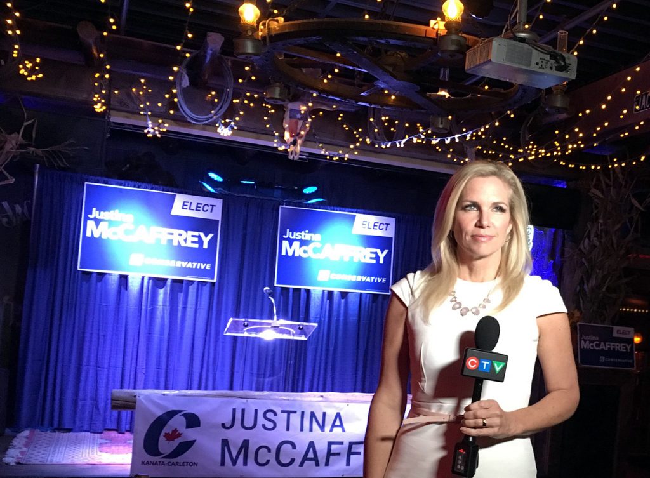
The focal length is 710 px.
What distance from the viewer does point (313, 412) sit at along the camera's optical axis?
14.9ft

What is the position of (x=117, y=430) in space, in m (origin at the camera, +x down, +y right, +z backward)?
(1.75, -1.90, -6.49)

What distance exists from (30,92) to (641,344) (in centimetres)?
639

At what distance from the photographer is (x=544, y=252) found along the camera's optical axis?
22.9 feet

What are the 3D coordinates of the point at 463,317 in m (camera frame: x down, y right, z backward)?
(0.16, 0.27, -1.40)

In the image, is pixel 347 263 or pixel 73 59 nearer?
pixel 73 59

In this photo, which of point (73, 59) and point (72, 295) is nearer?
point (73, 59)

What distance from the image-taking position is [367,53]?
3449 mm

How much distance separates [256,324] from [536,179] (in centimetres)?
341

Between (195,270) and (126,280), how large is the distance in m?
0.63

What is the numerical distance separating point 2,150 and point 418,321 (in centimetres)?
464

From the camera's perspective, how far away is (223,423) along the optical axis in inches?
175

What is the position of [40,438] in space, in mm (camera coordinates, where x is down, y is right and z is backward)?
(1688, -2398, -5988)

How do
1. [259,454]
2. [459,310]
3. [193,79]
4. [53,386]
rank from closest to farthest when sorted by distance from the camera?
1. [459,310]
2. [259,454]
3. [193,79]
4. [53,386]

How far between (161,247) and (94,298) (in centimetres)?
75

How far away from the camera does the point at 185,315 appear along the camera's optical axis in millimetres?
6758

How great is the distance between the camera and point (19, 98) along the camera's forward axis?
206 inches

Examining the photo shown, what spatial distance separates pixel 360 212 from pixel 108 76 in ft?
9.55

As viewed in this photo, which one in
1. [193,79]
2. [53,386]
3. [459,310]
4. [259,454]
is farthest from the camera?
[53,386]

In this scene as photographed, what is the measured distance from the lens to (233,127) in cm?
564

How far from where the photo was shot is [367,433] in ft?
4.95

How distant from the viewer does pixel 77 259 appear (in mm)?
6383

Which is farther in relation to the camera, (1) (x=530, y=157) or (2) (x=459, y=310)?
(1) (x=530, y=157)
